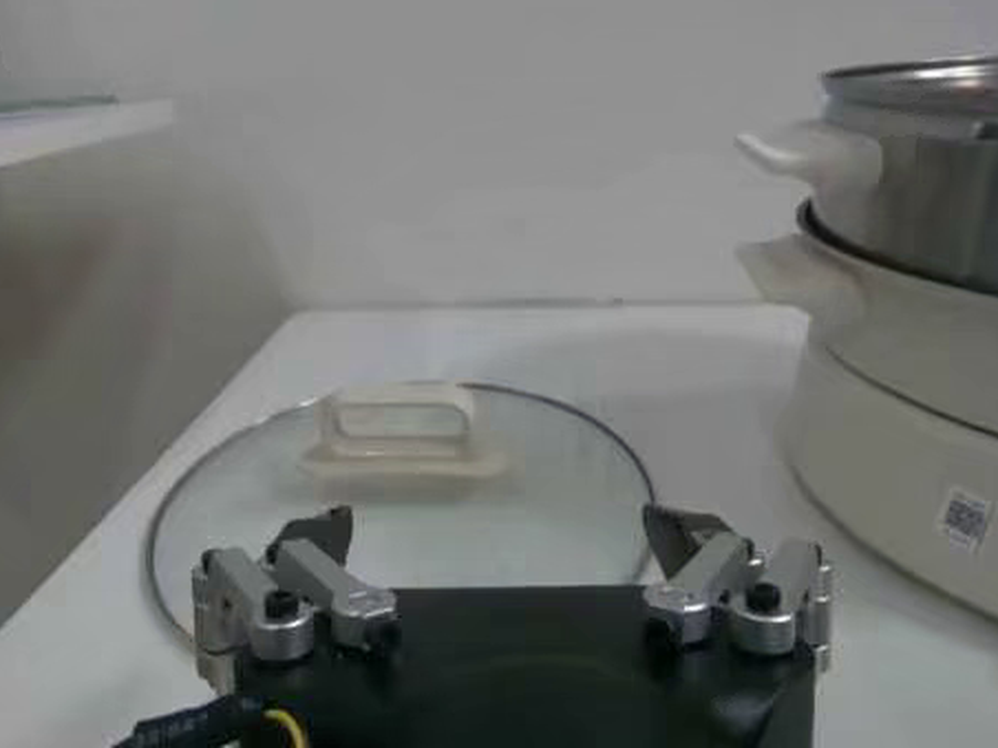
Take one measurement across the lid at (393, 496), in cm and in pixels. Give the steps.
True size: about 28.4 cm
Edge pixels: (154, 526), (640, 467)
Apparent size = sqrt((640 - 154)^2 + (526 - 467)^2) = 490 px
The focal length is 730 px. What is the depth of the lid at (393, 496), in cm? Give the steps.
Depth = focal length * true size / apparent size = 730 * 28.4 / 490 = 42.3 cm
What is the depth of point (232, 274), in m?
0.722
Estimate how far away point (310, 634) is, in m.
0.151
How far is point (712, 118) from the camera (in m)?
0.626
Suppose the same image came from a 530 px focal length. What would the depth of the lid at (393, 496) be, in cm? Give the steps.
Depth = focal length * true size / apparent size = 530 * 28.4 / 490 = 30.7 cm
